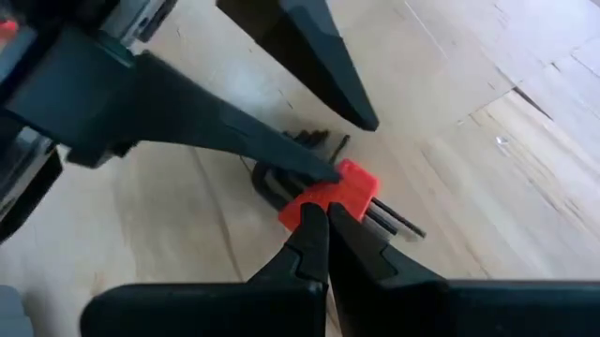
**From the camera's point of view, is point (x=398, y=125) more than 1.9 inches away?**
Yes.

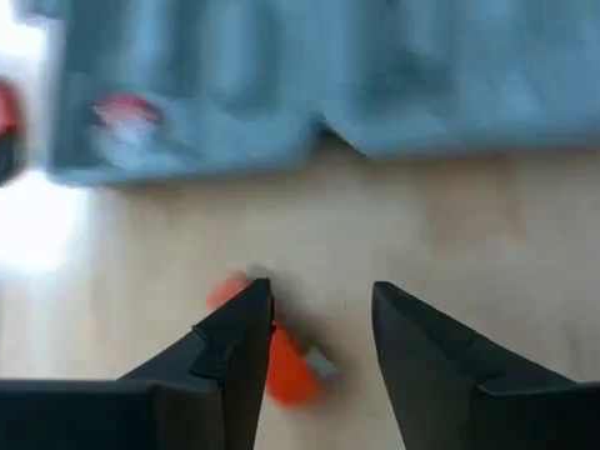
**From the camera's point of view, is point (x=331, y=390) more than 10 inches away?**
No.

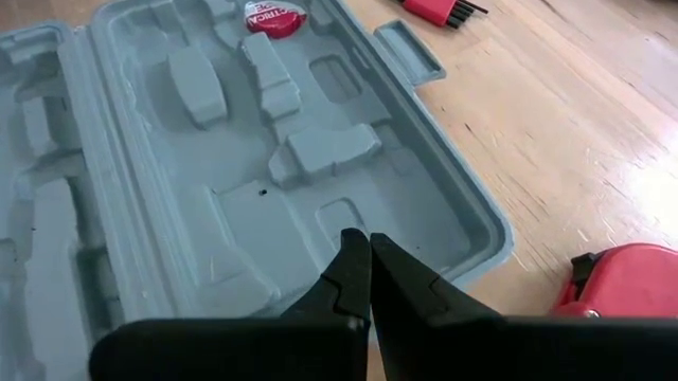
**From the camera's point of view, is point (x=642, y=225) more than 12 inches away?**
No.

